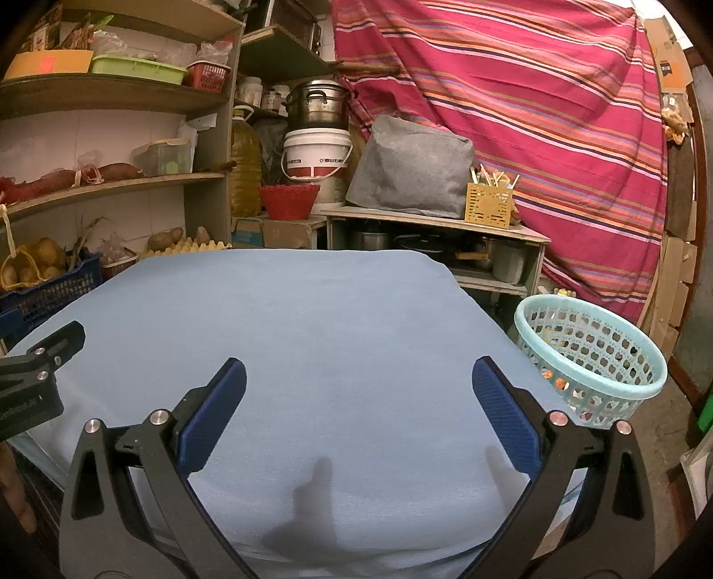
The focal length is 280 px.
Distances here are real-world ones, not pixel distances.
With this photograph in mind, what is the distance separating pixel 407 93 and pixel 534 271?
93.6 cm

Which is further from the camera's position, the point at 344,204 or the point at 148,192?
the point at 344,204

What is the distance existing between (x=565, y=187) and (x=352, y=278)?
110.0cm

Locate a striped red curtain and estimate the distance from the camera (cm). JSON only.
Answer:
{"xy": [513, 111], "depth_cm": 88.6}

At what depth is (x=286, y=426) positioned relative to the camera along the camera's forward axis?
0.563 feet

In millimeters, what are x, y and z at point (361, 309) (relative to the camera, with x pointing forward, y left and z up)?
(351, -7, -33)

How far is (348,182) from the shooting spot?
116.0 cm

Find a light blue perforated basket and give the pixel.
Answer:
[593,360]

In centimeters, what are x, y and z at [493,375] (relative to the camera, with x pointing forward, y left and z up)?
(8.7, -5.0, -3.3)

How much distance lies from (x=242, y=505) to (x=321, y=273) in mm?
398

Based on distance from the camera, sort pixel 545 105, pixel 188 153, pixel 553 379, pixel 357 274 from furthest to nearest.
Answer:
pixel 545 105
pixel 188 153
pixel 357 274
pixel 553 379

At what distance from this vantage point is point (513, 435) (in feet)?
0.22

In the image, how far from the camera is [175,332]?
0.27 m

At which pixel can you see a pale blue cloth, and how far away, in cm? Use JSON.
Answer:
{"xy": [312, 320], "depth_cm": 32.0}

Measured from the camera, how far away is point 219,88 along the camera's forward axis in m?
0.69

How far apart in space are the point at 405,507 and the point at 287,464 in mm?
76

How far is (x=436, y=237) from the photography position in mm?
982

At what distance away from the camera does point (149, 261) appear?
0.55m

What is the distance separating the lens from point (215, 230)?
3.047 feet

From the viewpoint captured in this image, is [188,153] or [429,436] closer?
[429,436]
